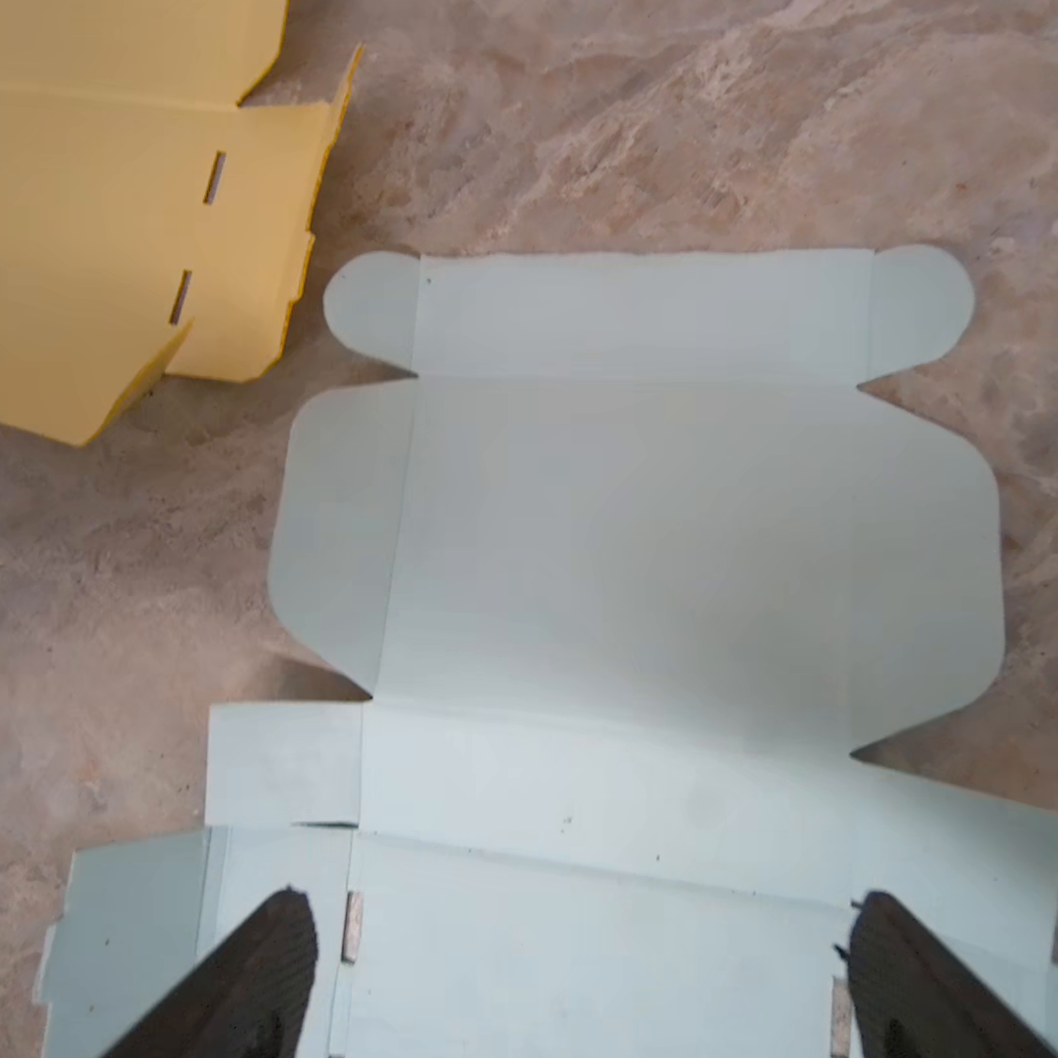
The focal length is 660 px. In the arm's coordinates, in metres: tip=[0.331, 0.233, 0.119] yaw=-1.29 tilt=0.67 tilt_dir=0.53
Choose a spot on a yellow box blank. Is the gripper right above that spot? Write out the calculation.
Yellow box blank: at (52, 209)
Going straight down, the gripper lands at: (628, 799)
Error right in the picture ≈ -0.223 m
Error up in the picture ≈ 0.207 m
Picture right, in the arm's axes = (cos(yaw), sin(yaw)) = (cos(-1.29), sin(-1.29)) = (0.277, -0.961)
Picture up, in the arm's axes = (-sin(yaw), cos(yaw)) = (0.961, 0.277)
Move = error right * picture right + error up * picture up = -0.223 * (0.277, -0.961) + 0.207 * (0.961, 0.277) = (0.137, 0.272) m
Target = tip + move = (0.331, 0.233) + (0.137, 0.272) = (0.468, 0.505) m
Distance to move = sqrt(0.137^2 + 0.272^2) = 0.305 m
Lined up (within 0.02 m)? 0.305 >= 0.02, so no
